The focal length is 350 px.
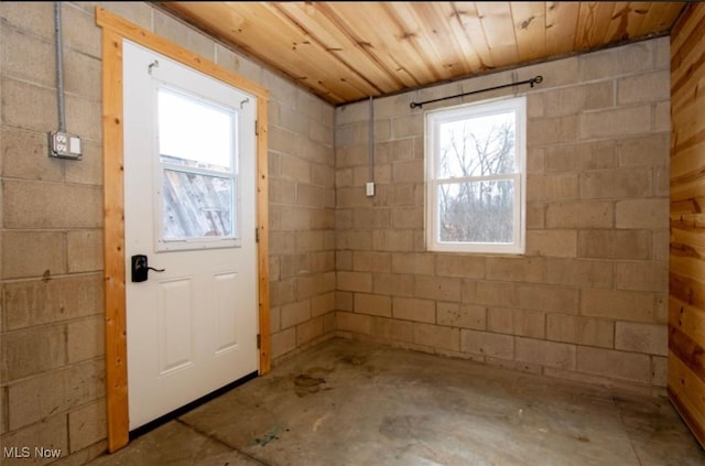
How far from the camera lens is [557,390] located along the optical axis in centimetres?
246

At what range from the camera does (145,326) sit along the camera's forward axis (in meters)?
2.02

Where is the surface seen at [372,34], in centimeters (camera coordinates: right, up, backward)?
(13, 126, -225)

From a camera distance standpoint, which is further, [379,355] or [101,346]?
[379,355]

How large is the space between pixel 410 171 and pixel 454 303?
1231 mm

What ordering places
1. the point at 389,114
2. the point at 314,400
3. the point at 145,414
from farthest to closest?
the point at 389,114, the point at 314,400, the point at 145,414

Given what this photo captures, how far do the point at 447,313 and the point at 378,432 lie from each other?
134cm

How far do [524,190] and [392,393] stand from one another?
1820 millimetres

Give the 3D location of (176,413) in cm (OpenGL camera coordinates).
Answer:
(-108, -111, -217)

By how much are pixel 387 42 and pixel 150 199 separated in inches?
70.5

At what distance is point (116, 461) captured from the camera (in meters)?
1.79

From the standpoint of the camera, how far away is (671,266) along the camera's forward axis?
2.28 m

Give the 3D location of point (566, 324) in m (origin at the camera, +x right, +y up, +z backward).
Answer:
(1.59, -0.68, -2.63)

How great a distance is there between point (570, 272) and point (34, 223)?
3.23 meters

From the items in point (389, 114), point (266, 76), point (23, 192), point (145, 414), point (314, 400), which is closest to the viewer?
point (23, 192)

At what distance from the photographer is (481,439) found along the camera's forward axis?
1.93 metres

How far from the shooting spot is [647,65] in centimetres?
237

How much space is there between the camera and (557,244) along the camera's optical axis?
8.65 feet

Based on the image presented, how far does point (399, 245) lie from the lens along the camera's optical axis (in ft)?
10.8

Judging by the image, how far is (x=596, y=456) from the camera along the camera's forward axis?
1.78 m

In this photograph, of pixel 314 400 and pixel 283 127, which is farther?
pixel 283 127

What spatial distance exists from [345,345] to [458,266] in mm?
1325

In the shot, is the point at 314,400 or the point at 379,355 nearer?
the point at 314,400
